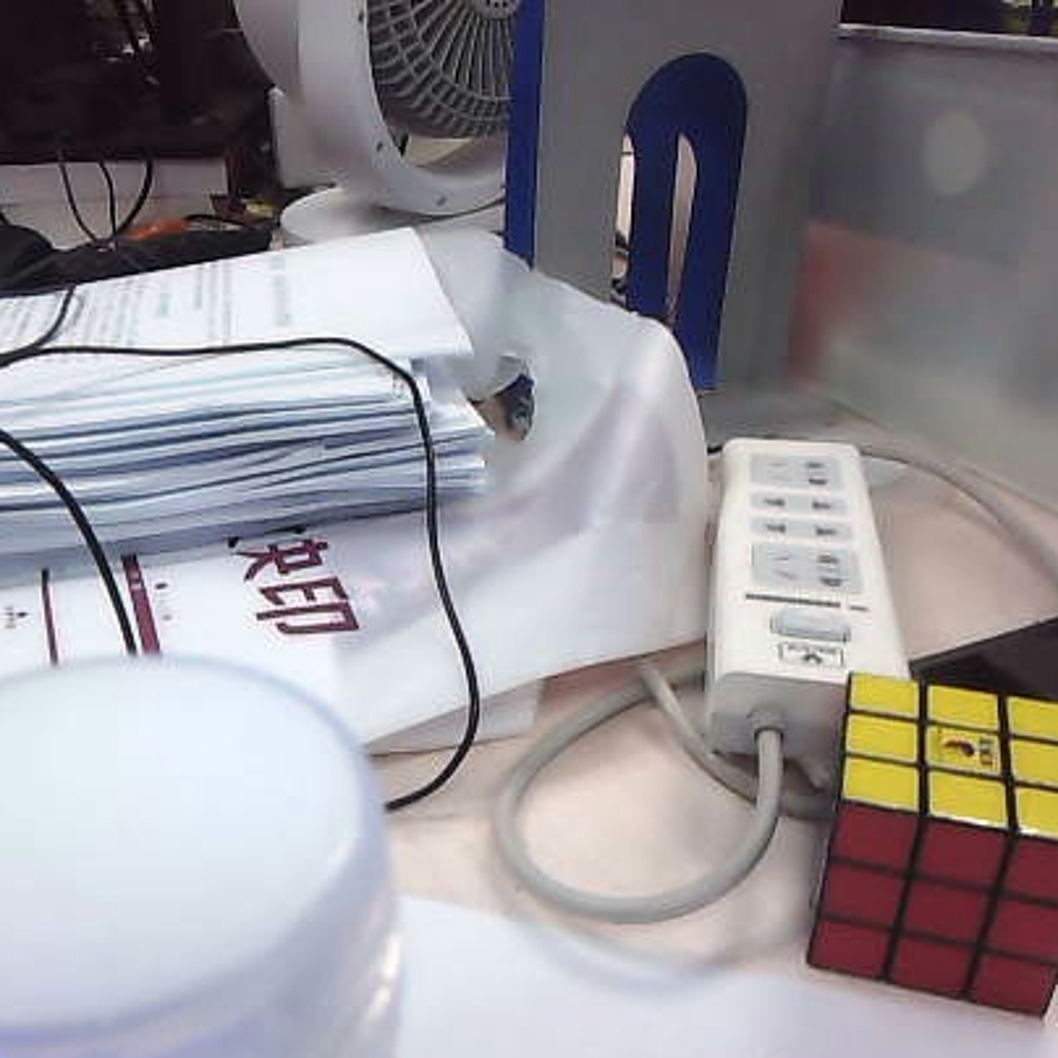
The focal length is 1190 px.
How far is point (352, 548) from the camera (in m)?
0.45
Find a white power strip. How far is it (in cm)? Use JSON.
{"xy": [802, 603], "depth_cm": 38.6}
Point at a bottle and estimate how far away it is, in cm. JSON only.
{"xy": [92, 928], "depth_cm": 7.1}
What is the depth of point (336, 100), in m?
0.70
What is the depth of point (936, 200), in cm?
53.7
